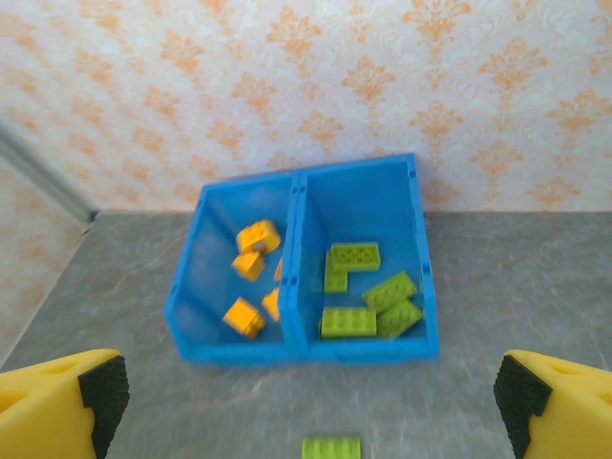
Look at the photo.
[INFO] the small lime green plastic brick at 398,287 width: 3.2 centimeters
[INFO] the small lime green plastic brick at 398,287 size along longest axis: 6.5 centimeters
[INFO] camera range to the small lime green plastic brick at 398,287: 48.1 centimeters
